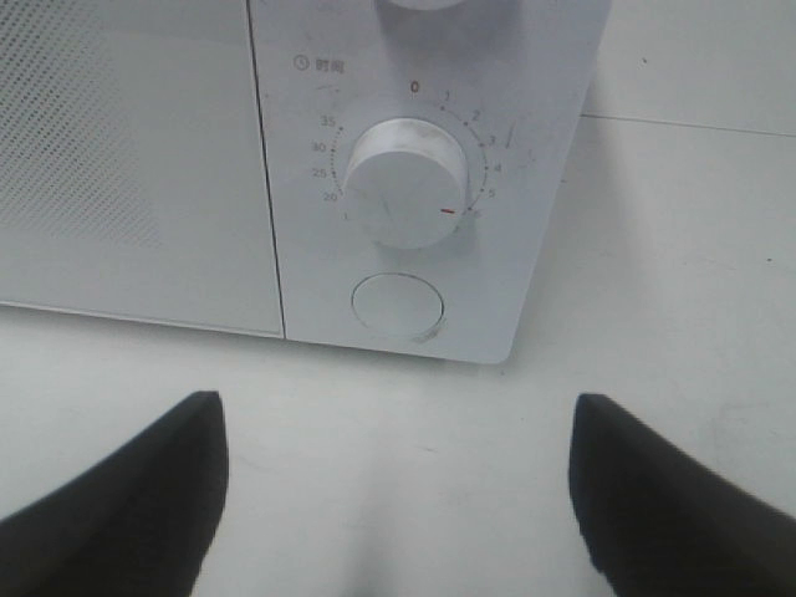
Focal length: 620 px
Prompt: Is the flat round white button located at (399, 307) more than 2 centimetres in width?
Response: Yes

Prompt: Find the distance between the boxy white microwave oven located at (549, 111) and the camera. In centimetres, please. No need to be exact. Spell it out.
Response: Eighteen centimetres

Prompt: Does the width of the round white timer knob located at (404, 184) exceed 1.9 centimetres?
Response: Yes

Prompt: In this picture, how far from the camera is the flat round white button located at (399, 307)? In centimetres, please. No need to be exact. Spell it out.
Response: Twenty-four centimetres

Prompt: The round white timer knob located at (404, 184) and the pale white table located at (679, 250): which of them is farther from the lens?
Response: The pale white table

